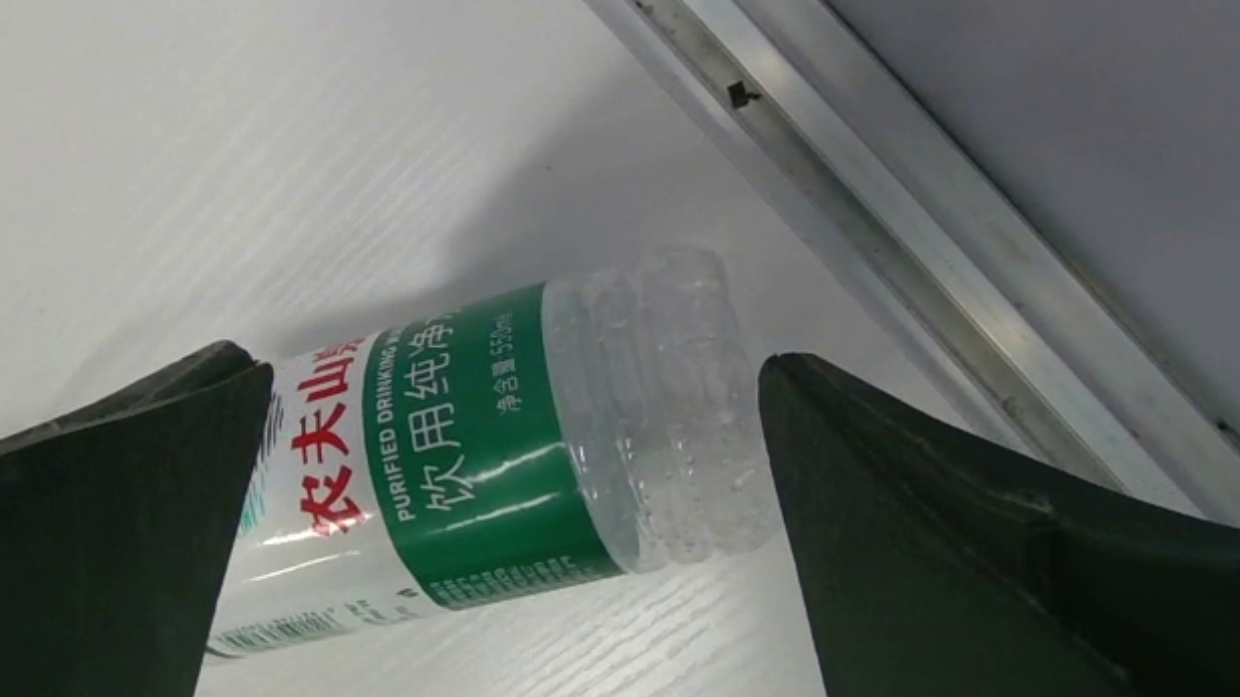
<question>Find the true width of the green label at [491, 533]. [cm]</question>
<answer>roughly 3.6 centimetres</answer>
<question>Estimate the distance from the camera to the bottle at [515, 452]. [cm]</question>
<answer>roughly 15.6 centimetres</answer>
